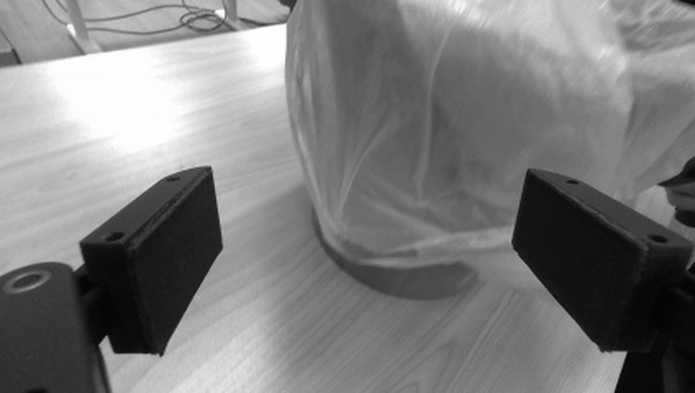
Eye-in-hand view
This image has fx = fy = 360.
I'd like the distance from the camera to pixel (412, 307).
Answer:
26.4 cm
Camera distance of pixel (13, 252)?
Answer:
23.8 cm
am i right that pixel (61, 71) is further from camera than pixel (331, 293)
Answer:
yes
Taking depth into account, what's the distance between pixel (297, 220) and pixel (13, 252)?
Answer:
19.4 cm
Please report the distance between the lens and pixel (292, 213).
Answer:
30.7 cm
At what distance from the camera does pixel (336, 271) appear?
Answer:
27.4 cm
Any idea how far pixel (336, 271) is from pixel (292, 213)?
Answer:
6.6 cm
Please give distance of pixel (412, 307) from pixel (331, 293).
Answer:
6.1 cm
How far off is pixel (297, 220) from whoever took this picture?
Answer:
30.3 cm
